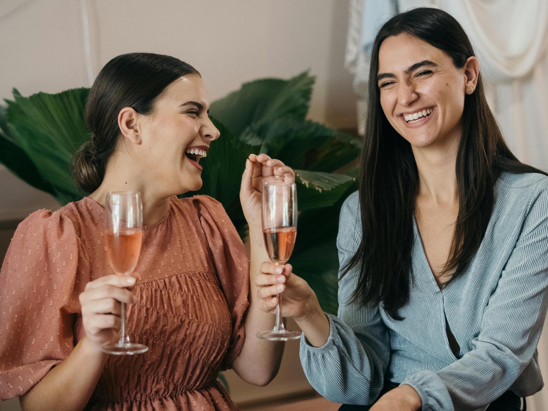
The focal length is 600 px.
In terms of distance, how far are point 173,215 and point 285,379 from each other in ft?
5.85

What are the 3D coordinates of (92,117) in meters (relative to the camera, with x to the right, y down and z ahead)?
(-0.48, -0.23, 1.56)

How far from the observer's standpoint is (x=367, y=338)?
1.56 metres

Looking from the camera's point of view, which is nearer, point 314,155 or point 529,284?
point 529,284

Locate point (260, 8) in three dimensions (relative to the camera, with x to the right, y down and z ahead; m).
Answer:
(-0.07, -0.99, 2.98)

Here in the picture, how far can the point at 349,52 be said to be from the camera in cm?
279

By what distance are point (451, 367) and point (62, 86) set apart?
2.00m

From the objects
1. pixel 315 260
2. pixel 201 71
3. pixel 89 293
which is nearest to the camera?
pixel 89 293

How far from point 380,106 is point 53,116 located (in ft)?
3.61

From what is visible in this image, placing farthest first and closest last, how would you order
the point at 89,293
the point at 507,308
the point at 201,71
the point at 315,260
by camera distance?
1. the point at 201,71
2. the point at 315,260
3. the point at 507,308
4. the point at 89,293

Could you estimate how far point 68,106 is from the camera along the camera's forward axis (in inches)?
78.8

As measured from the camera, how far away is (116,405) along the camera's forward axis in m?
1.38

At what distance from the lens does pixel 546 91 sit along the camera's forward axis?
2532 millimetres

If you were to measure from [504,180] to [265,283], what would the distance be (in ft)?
2.39

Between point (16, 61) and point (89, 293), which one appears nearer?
point (89, 293)

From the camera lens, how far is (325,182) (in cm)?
189

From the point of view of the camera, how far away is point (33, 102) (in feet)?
6.50

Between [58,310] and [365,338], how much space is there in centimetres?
77

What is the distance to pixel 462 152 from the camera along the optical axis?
1.58 metres

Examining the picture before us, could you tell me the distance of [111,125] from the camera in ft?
4.97

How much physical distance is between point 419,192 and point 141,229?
3.00 ft

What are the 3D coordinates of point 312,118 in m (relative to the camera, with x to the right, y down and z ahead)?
(0.20, -0.46, 3.15)

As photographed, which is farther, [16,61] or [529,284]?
[16,61]
